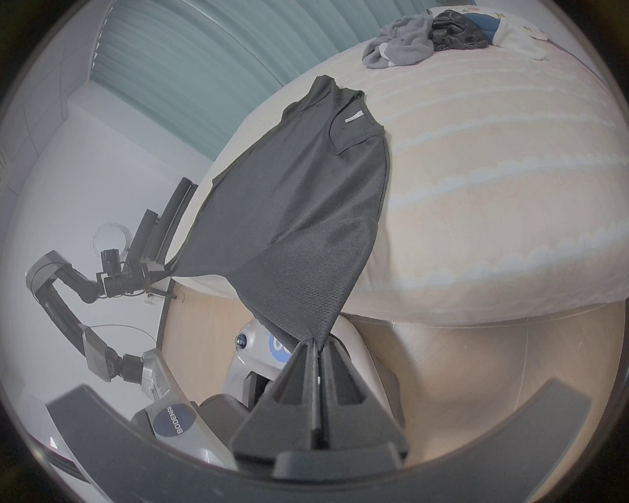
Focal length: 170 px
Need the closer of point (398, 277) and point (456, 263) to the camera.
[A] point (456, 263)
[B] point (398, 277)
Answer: A
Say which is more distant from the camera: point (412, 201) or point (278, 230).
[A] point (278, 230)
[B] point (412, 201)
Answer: A
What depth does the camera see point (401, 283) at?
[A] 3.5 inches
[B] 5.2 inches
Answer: B
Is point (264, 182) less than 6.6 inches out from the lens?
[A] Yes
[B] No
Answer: B
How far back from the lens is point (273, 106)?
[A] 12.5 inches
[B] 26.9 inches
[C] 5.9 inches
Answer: B
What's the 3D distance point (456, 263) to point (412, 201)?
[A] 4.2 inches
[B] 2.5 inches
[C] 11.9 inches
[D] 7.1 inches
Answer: B
